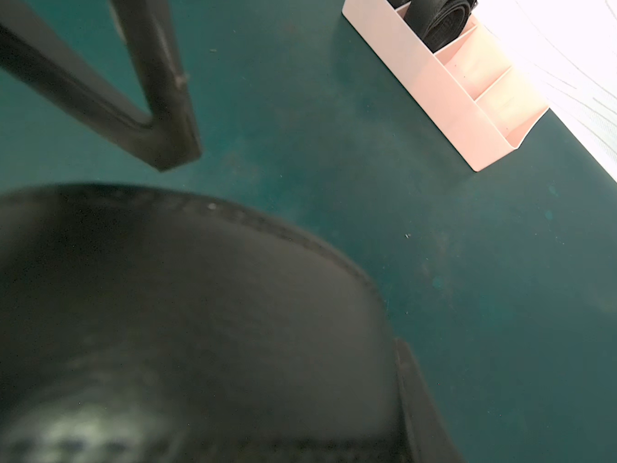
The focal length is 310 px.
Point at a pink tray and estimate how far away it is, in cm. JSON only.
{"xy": [444, 81], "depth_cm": 40.9}
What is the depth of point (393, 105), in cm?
43.6
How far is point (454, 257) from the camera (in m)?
0.385
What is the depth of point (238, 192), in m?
0.315
